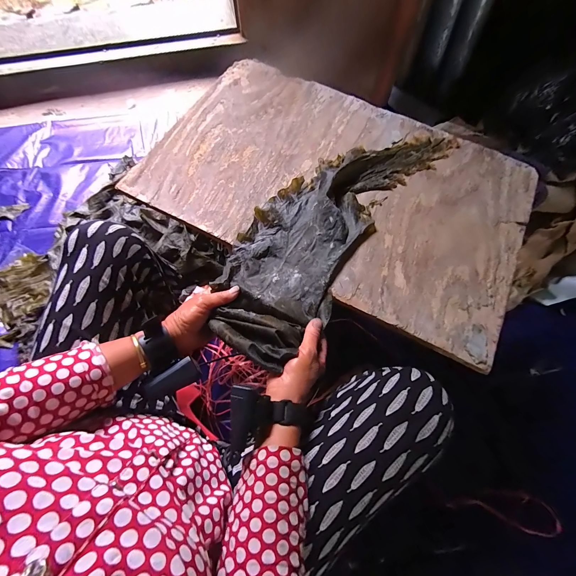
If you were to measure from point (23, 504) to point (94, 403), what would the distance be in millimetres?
152

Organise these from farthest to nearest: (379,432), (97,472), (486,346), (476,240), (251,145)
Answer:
(251,145) → (476,240) → (486,346) → (379,432) → (97,472)

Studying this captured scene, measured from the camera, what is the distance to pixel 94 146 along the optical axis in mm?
1078

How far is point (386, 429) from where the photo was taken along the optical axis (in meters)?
0.319

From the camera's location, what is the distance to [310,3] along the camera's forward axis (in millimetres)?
1012

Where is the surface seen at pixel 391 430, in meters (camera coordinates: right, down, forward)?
(0.120, 0.165, 0.318)

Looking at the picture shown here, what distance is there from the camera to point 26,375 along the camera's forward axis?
28.5 centimetres

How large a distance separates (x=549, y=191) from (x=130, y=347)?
40.55 inches

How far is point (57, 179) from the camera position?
3.380ft

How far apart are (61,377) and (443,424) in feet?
1.408

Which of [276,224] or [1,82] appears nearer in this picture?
[276,224]

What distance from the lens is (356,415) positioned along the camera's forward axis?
0.345m

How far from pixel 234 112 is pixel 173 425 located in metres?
0.610

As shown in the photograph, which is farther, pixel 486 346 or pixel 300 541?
pixel 486 346

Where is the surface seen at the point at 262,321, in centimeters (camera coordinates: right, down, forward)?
(-3.6, 4.8, 39.0)

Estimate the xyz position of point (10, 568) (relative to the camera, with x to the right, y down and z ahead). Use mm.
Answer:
(-157, 158, 155)

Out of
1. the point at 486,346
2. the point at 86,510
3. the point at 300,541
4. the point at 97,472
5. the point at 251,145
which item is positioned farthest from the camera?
the point at 251,145

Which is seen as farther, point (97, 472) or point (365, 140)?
point (365, 140)

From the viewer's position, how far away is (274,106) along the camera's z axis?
602 mm

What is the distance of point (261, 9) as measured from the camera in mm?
1088

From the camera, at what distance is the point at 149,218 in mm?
821

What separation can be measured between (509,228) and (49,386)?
71.5 centimetres

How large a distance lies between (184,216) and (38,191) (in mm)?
921
